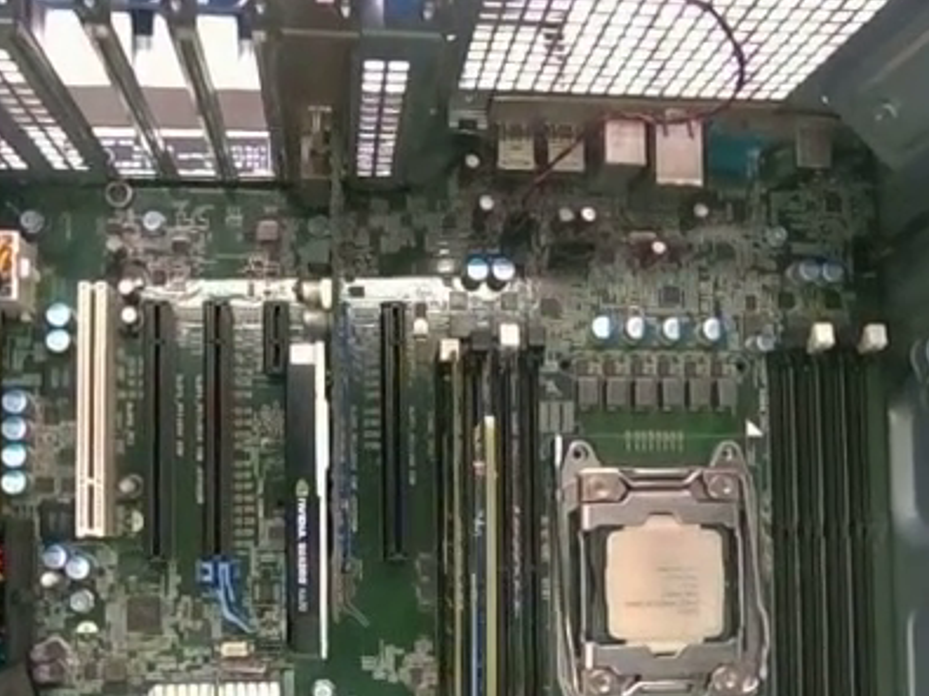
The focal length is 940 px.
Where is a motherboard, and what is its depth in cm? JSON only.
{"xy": [400, 485], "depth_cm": 32.5}
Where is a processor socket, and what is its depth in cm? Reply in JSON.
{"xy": [657, 544], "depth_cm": 33.3}
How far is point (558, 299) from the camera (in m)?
0.341
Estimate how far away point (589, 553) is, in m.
0.334
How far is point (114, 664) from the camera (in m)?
0.319
